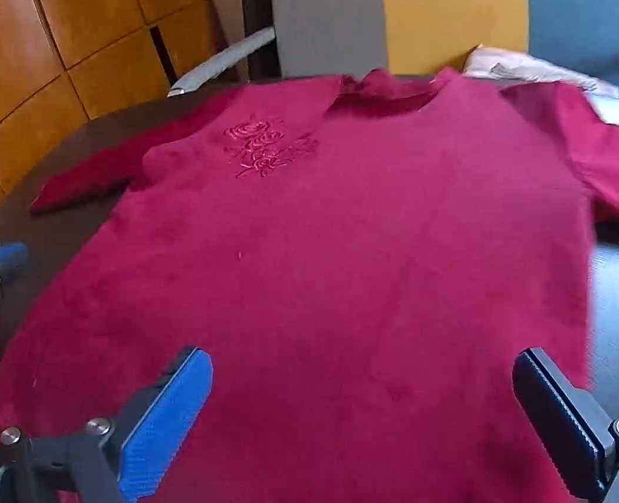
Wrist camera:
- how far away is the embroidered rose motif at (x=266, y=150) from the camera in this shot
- 33.2 centimeters
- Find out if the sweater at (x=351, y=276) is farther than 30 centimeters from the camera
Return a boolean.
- false
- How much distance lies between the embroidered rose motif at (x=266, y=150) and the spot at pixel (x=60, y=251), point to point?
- 29.2 centimeters
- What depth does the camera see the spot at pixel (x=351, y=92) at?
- 36.9 centimeters
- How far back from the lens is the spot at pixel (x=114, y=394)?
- 18.9 centimeters
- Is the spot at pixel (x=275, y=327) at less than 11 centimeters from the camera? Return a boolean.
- false
